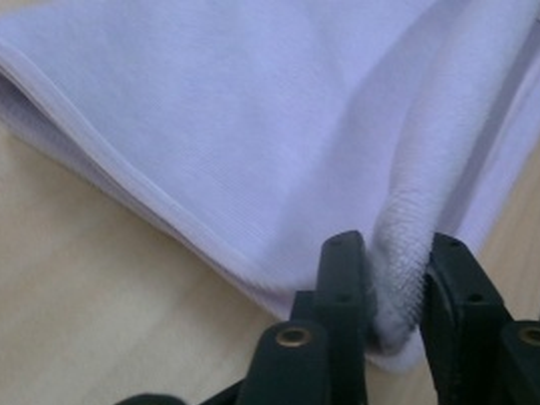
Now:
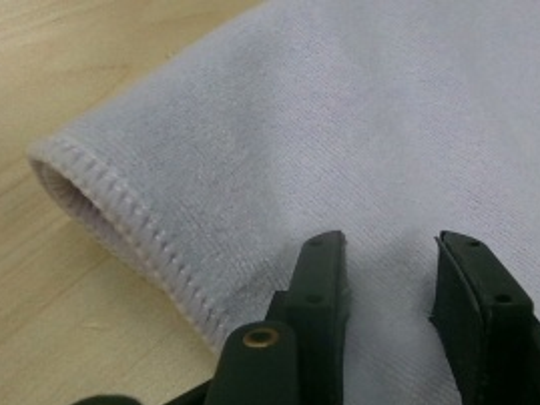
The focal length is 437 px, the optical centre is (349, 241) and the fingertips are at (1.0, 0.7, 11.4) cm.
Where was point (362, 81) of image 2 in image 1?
[223, 23]
